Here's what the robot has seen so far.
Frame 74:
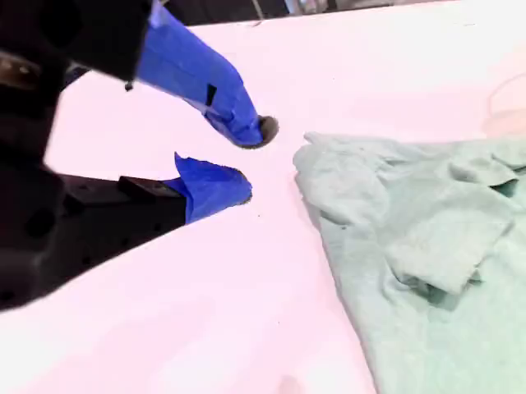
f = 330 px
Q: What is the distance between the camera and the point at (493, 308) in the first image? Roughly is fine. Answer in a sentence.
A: The picture puts the point at (493, 308) in the first image at a depth of 14 cm.
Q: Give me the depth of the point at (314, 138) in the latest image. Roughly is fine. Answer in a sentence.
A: Measured from the camera, the point at (314, 138) in the latest image is 23 cm away.
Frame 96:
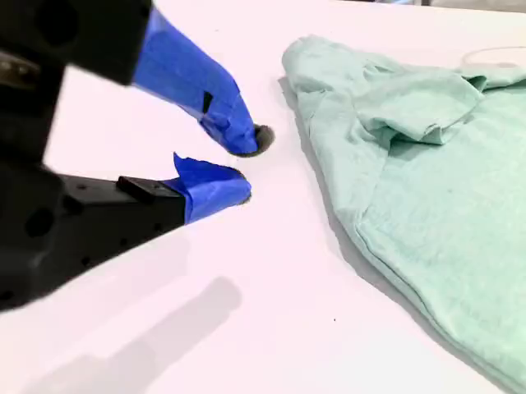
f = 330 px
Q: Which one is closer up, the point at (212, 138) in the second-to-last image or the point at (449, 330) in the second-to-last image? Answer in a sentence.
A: Between the point at (212, 138) in the second-to-last image and the point at (449, 330) in the second-to-last image, the one closer to the camera is the point at (449, 330) in the second-to-last image.
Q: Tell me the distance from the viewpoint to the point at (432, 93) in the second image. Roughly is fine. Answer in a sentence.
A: The camera is separated from the point at (432, 93) in the second image by 16 cm.
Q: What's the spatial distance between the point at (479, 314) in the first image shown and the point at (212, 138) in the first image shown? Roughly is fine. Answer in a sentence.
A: The distance from the point at (479, 314) in the first image shown to the point at (212, 138) in the first image shown is 24 cm.
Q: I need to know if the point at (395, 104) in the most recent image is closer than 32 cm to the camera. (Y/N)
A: Y
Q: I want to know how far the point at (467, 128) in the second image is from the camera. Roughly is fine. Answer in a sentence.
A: From the lens, the point at (467, 128) in the second image is about 15 cm away.
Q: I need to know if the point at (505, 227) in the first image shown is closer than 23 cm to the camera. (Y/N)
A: Y
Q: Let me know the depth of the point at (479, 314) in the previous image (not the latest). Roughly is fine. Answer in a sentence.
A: Looking through the camera, the point at (479, 314) in the previous image (not the latest) is about 14 cm away.
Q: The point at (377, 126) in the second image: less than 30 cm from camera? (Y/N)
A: Y
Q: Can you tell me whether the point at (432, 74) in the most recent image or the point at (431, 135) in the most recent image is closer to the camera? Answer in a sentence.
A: Between the point at (432, 74) in the most recent image and the point at (431, 135) in the most recent image, the one that comes first in depth is the point at (431, 135) in the most recent image.
